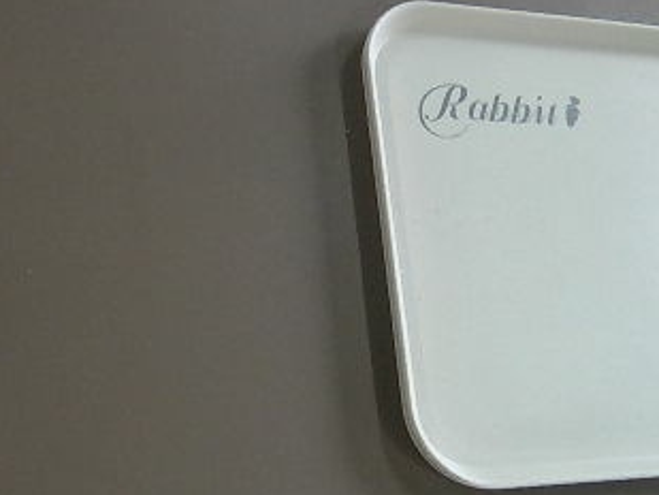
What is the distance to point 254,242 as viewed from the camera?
0.404 meters

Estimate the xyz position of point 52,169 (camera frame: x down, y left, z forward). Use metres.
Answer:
(-0.030, 0.108, 0.383)

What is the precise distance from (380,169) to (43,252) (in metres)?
0.144

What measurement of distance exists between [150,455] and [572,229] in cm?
22.1

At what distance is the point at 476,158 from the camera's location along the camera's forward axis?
0.455 m

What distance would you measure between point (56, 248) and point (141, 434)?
7.8 centimetres

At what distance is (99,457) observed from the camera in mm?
354

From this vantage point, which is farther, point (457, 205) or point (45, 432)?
point (457, 205)

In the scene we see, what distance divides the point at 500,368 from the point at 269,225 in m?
0.115

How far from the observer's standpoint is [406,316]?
40.6 cm

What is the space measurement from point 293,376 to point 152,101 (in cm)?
12.7

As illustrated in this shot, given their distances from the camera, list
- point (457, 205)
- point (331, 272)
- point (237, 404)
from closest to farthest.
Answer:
point (237, 404) < point (331, 272) < point (457, 205)

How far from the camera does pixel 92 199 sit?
0.385 m

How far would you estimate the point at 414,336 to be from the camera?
1.356 feet

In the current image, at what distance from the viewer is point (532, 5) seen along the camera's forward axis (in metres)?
0.500

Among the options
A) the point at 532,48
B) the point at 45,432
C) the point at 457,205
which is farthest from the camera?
the point at 532,48

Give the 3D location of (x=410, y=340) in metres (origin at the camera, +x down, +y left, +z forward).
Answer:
(0.038, -0.033, 0.412)

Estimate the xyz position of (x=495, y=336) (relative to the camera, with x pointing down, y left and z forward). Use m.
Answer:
(0.038, -0.071, 0.428)

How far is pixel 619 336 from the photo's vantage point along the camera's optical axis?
1.480ft

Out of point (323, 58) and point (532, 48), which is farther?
point (532, 48)

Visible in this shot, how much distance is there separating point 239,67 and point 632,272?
20.3cm

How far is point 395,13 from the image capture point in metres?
0.452
